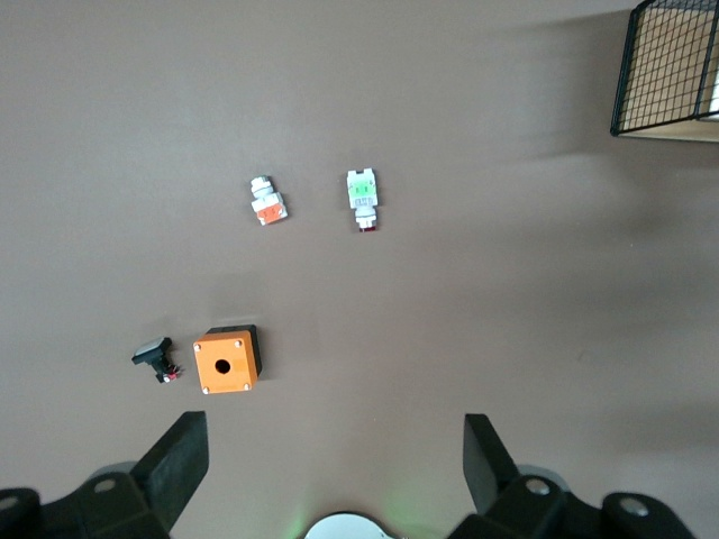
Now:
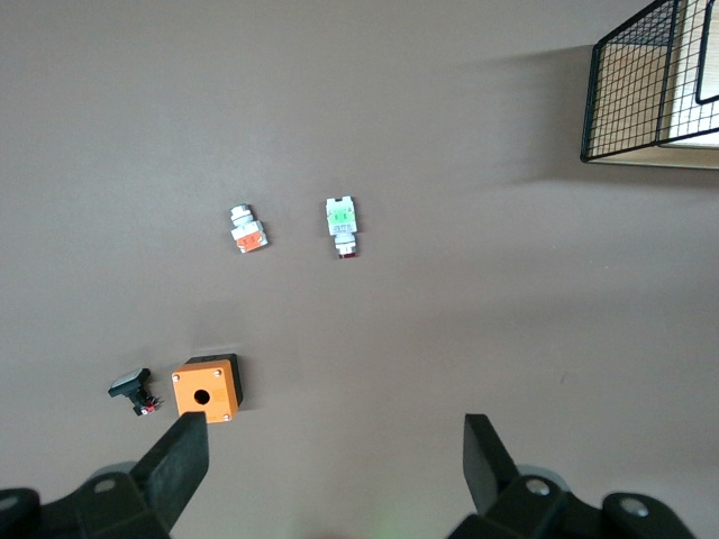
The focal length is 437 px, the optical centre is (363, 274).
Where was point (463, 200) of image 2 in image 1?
[486, 174]
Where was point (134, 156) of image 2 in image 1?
[153, 125]
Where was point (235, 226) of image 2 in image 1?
[255, 197]
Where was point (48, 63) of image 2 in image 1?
[66, 28]
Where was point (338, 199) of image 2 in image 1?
[359, 171]
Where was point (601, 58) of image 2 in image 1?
[639, 24]
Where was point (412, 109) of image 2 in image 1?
[437, 78]
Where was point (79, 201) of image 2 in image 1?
[100, 171]
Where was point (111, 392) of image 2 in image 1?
[135, 360]
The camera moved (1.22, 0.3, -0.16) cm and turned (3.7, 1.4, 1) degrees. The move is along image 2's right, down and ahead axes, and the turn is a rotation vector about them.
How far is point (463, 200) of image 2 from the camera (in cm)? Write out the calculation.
Same point in image 1: (486, 174)
Lens distortion: small
With the camera's turn undone = (486, 174) rotated by (-3.7, -1.4, -1) degrees = (472, 202)
Parallax in x = 472 − 463 = 9 px, too small to triangulate
Depth ≈ 61.9 cm
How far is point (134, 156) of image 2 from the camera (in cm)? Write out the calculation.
Same point in image 1: (153, 125)
Lens distortion: small
With the camera's turn undone = (153, 125) rotated by (-3.7, -1.4, -1) degrees = (142, 158)
Parallax in x = 142 − 134 = 8 px, too small to triangulate
Depth ≈ 60.4 cm
